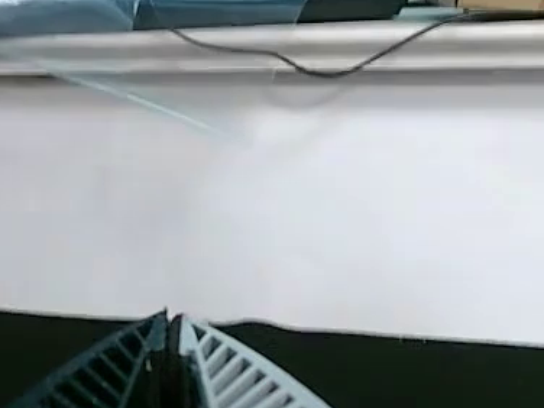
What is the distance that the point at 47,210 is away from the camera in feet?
2.063

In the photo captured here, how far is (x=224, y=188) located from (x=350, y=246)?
123mm

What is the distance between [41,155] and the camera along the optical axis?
60.6 centimetres

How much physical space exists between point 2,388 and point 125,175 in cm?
22.0

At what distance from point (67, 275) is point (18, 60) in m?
0.221

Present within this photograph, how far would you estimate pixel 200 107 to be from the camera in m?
0.561

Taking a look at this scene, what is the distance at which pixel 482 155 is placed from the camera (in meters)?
0.535

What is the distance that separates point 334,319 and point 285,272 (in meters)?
0.064

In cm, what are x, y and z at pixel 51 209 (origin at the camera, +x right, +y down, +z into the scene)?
(-21.5, 0.5, 62.7)

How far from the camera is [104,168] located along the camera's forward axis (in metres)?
0.599

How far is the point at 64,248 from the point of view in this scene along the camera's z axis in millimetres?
640

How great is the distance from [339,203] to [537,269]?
0.567 feet

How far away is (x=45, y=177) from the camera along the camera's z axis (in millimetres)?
614

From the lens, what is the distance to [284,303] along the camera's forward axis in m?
0.616

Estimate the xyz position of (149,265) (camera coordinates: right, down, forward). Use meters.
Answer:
(-0.119, 0.060, 0.628)

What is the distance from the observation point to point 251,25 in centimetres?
50.5

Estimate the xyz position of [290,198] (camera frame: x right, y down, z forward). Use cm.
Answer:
(1.6, -0.4, 57.7)

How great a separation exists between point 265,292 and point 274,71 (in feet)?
0.696
